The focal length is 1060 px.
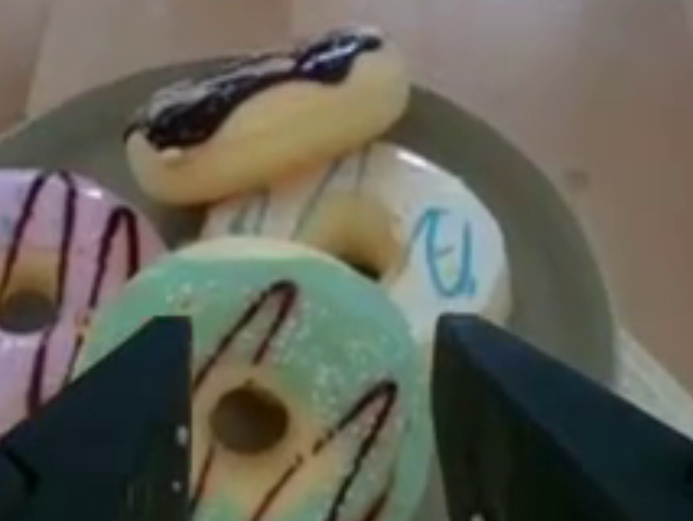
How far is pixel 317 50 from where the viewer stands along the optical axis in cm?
27.4

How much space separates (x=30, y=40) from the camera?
0.379 meters

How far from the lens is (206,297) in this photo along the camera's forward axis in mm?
224

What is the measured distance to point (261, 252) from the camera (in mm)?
230

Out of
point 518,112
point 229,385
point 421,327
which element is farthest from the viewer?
point 518,112

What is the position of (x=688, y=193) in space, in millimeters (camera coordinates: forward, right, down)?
(334, 103, -21)

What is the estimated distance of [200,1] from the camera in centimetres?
39.4

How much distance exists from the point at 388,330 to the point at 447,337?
0.119 m

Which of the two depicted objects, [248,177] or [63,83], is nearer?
[248,177]

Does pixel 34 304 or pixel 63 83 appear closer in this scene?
pixel 34 304

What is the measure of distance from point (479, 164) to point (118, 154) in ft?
0.359

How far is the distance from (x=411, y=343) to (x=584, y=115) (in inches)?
5.93

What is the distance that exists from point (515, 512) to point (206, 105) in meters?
0.187

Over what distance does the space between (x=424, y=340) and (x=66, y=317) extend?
88mm

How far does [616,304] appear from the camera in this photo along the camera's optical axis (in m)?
0.308

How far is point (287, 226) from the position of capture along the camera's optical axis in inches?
10.88

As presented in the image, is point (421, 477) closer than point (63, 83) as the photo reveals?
Yes

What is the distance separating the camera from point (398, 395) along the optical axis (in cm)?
23.1

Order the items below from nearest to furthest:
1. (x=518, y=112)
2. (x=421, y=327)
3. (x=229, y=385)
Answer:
1. (x=229, y=385)
2. (x=421, y=327)
3. (x=518, y=112)

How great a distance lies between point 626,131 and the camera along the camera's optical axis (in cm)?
35.0

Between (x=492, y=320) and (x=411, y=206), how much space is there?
37mm

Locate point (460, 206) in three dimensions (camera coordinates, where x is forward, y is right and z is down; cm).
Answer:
(28.4, 2.9, -1.5)

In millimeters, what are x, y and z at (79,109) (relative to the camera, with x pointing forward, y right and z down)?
(323, -84, -48)
